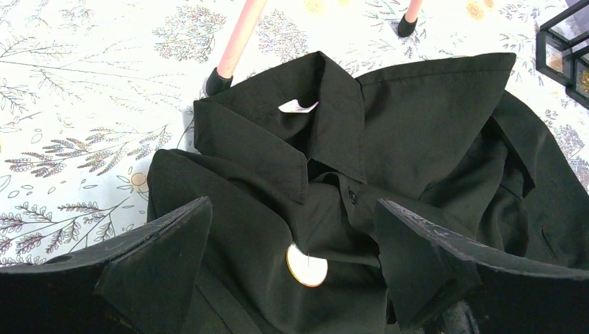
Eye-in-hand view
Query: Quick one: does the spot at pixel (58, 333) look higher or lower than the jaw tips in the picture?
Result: lower
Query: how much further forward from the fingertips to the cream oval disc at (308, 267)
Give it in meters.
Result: approx. 0.017m
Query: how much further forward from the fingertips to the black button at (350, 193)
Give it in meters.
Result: approx. 0.072m
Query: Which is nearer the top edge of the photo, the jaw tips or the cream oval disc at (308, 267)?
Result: the jaw tips
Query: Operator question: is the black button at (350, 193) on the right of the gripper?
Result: yes
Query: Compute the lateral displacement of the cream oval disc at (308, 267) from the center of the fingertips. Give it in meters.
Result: 0.012m to the right
